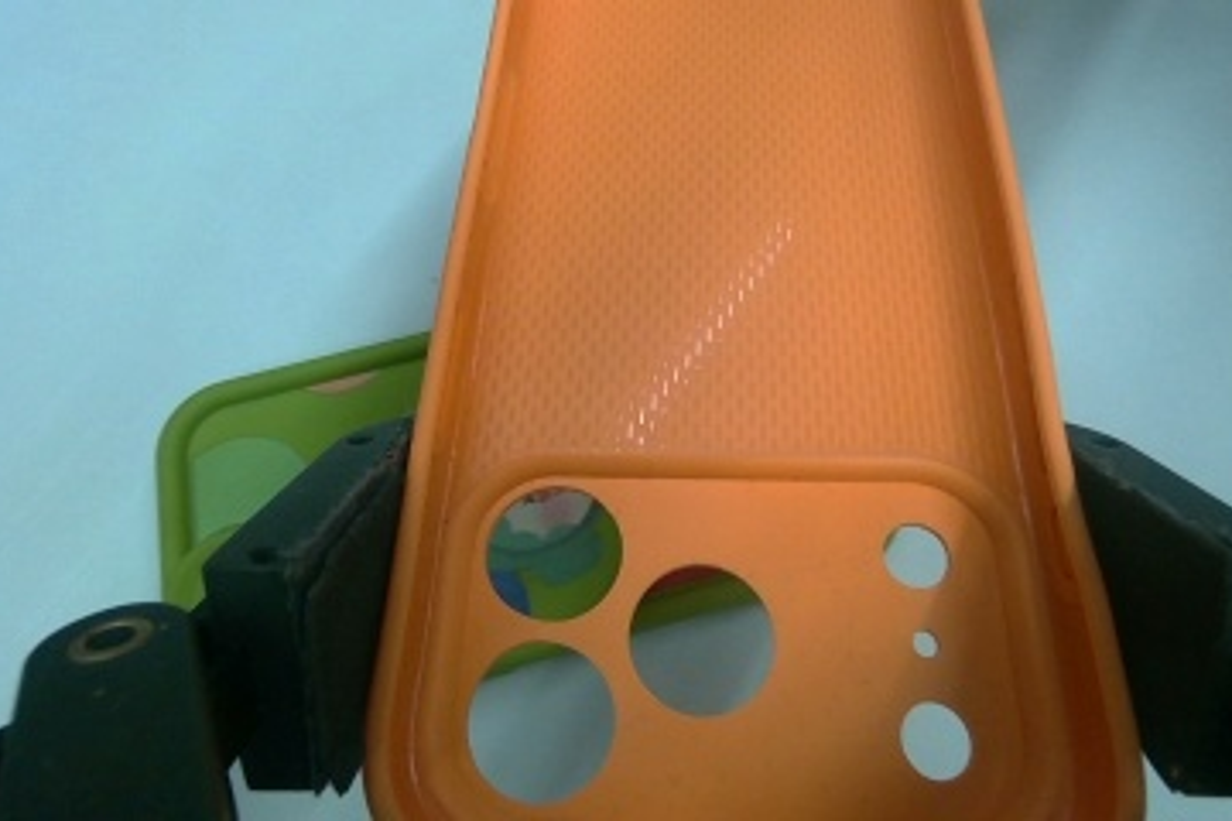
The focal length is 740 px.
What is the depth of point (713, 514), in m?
0.08
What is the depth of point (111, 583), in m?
0.16
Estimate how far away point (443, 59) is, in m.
0.21
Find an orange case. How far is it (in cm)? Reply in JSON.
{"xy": [740, 354], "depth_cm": 8.8}
